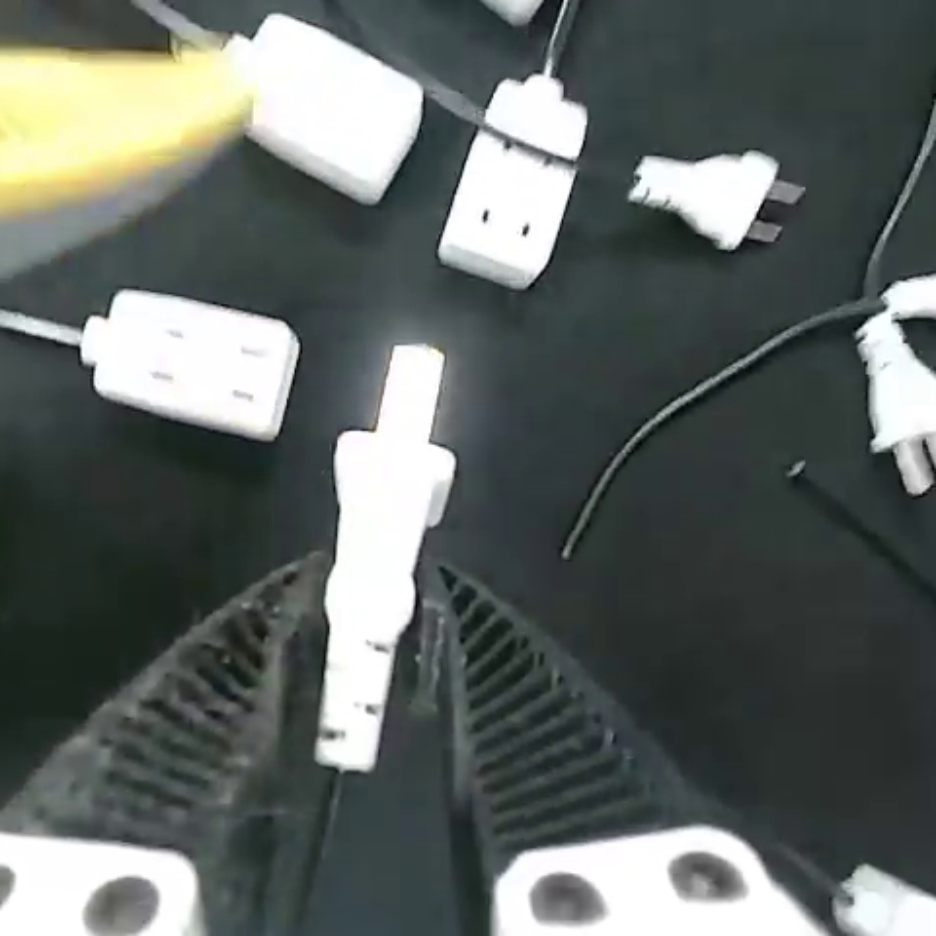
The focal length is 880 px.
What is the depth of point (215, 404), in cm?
23.5
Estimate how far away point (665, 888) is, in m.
0.07
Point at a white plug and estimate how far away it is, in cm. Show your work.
Pixel: (168, 355)
Edges: (85, 335), (289, 385)
Apparent span = √((289 − 85)² + (385 − 335)²) = 210 px
Real span ≈ 5.7 cm
Depth = focal length × real span ÷ apparent span = 880 × 5.7 ÷ 210 = 23.9 cm
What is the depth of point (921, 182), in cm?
27.6
